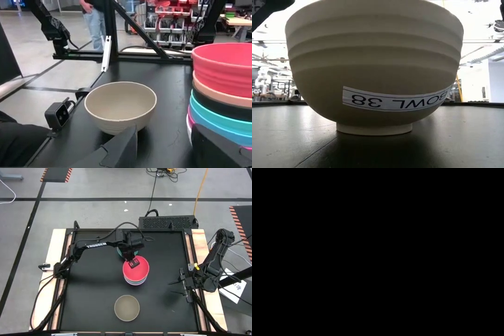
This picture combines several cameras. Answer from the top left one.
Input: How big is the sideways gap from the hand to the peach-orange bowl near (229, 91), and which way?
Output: 9 cm to the right
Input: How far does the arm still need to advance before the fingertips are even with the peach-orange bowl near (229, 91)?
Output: 11 cm
